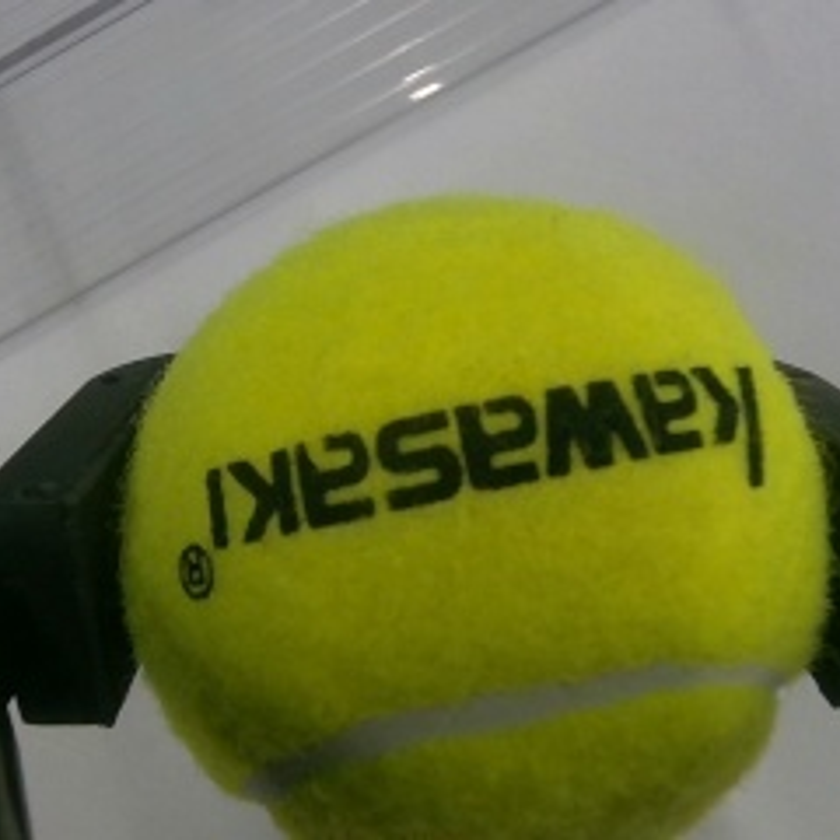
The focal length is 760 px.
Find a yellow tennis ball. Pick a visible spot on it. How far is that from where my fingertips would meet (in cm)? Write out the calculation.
Where the fingertips would meet: at (450, 464), depth ≈ 11.2 cm
Yellow tennis ball: at (477, 551), depth ≈ 5.8 cm
Ahead = object depth − fingertip depth = 5.8 − 11.2 = -5.4 cm
Right of the fingertips ≈ -0.2 cm
Down from the fingertips ≈ 0.3 cm
Total distance = √(ahead² + right² + down²) = √((-5.4)² + (-0.2)² + 0.3²) = 5.4 cm
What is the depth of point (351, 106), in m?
0.212
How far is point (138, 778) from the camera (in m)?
0.178
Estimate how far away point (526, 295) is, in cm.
6.3
